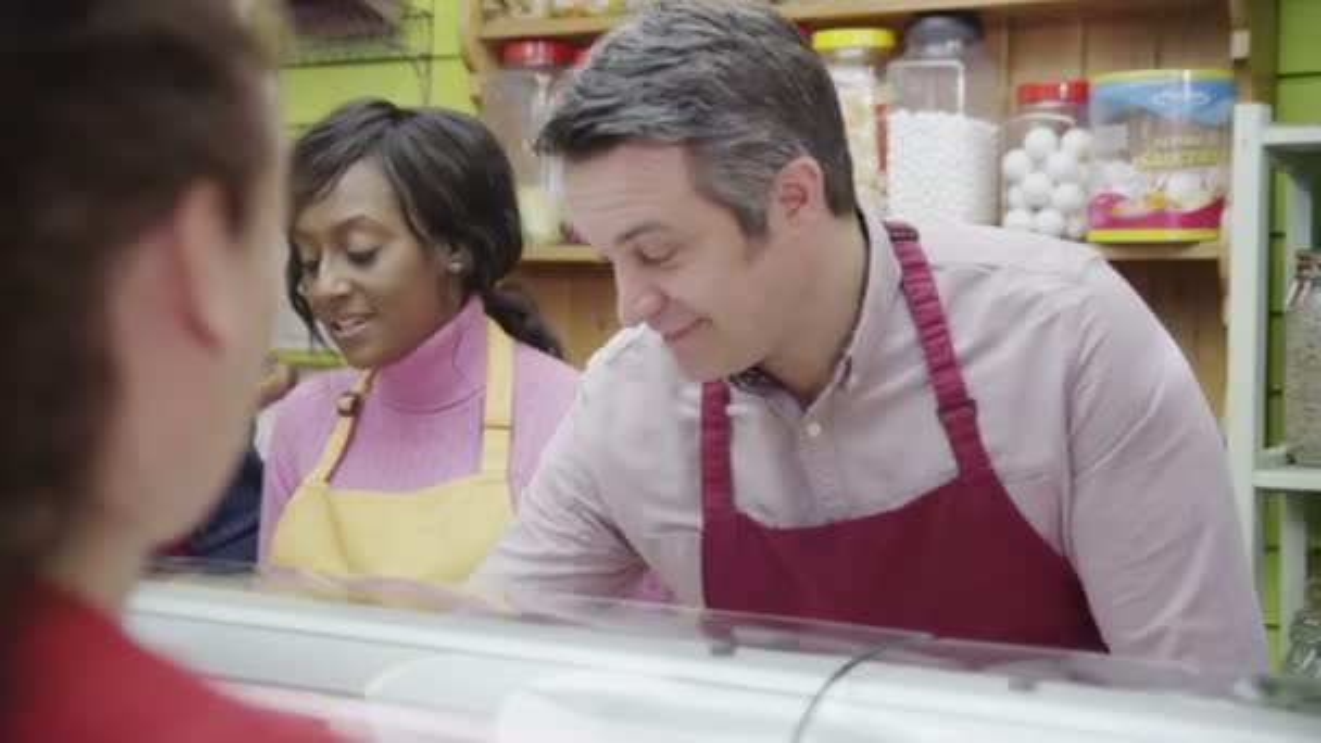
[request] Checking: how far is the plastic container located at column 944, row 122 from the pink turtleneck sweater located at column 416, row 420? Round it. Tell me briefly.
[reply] Straight line: 3 ft.
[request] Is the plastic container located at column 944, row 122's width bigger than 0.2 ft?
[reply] yes
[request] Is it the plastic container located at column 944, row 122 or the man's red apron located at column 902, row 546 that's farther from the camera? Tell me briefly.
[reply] Looks like the plastic container.
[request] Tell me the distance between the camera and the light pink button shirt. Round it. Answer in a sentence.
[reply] The light pink button shirt sits about 8 ft away.
